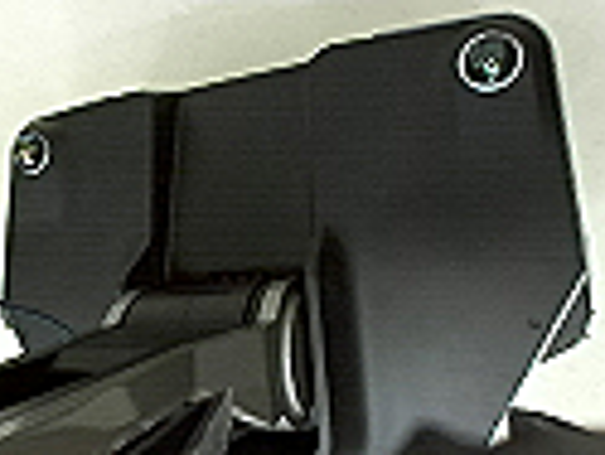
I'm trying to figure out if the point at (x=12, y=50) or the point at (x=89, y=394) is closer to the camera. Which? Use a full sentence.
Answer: Between the point at (x=12, y=50) and the point at (x=89, y=394), the lens is nearest to the point at (x=89, y=394).
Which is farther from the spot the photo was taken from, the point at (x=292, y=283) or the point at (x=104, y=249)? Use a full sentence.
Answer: Between the point at (x=292, y=283) and the point at (x=104, y=249), the greater distance from the camera belongs to the point at (x=104, y=249).
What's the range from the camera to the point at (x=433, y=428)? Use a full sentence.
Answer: Seen from the camera, the point at (x=433, y=428) lies at a depth of 14.7 in.
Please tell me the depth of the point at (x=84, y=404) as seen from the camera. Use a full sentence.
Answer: The depth of the point at (x=84, y=404) is 6.9 in.
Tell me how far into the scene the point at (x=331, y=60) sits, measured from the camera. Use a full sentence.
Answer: The point at (x=331, y=60) sits 17.2 in from the camera.
